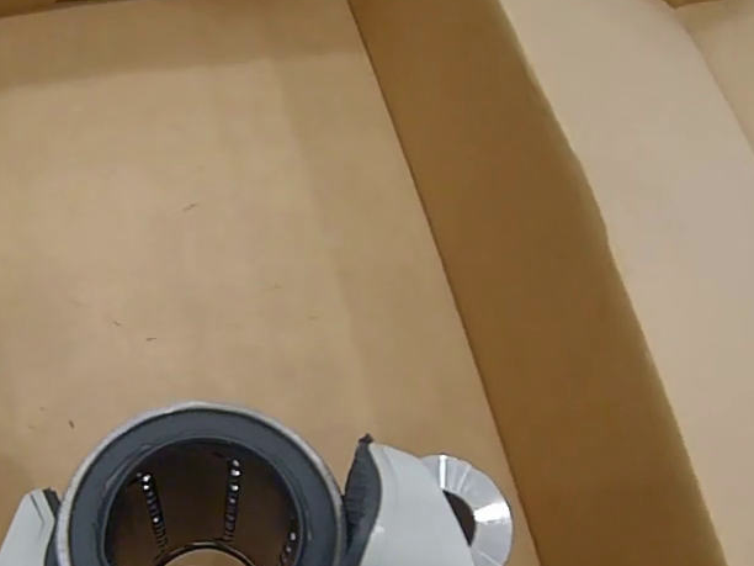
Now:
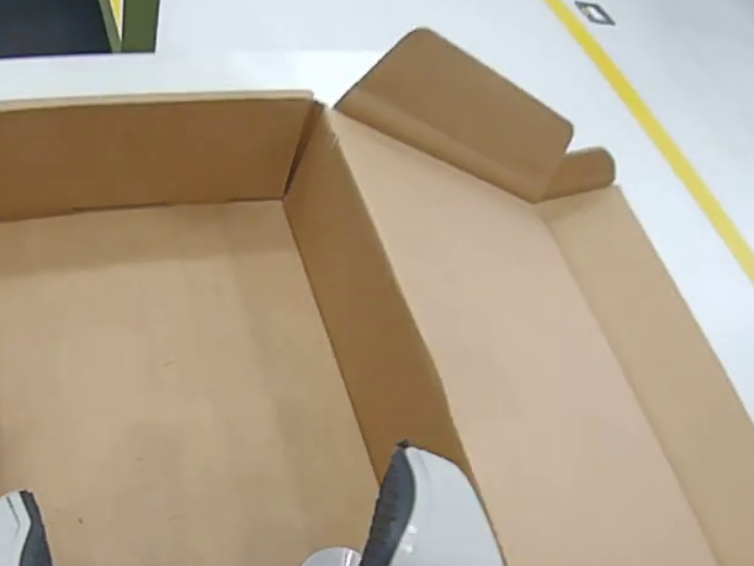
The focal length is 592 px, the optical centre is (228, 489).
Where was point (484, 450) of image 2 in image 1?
[658, 313]
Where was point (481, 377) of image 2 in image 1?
[644, 209]
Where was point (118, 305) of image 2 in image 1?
[119, 129]
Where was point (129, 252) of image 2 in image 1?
[134, 57]
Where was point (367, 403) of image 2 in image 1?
[465, 259]
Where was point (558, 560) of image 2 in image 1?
out of view
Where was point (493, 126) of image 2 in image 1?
out of view
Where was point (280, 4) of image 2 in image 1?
out of view
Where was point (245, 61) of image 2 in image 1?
out of view
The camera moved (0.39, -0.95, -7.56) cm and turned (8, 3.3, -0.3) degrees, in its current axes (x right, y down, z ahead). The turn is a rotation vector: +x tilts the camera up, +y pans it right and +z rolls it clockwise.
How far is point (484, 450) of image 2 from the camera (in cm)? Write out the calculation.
Same point in image 1: (658, 313)
Lens distortion: too large to triangulate
Depth ≈ 25.0 cm
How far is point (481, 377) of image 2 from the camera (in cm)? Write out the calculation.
Same point in image 1: (644, 209)
Lens distortion: too large to triangulate
Depth ≈ 27.2 cm
